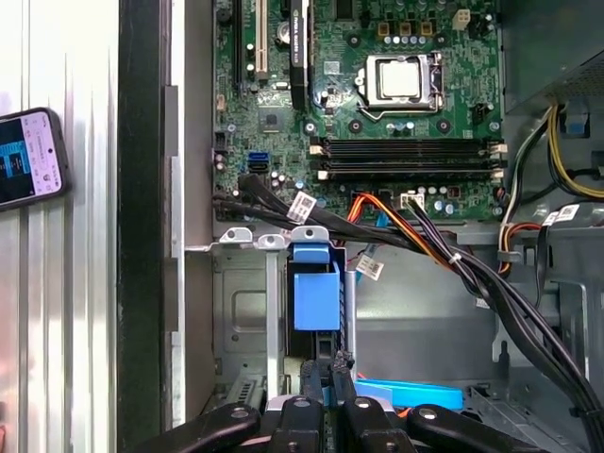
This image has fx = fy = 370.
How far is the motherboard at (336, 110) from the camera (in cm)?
31.4
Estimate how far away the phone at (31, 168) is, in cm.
32.2
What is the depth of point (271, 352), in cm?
17.3
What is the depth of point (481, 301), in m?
0.32
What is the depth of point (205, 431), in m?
0.09
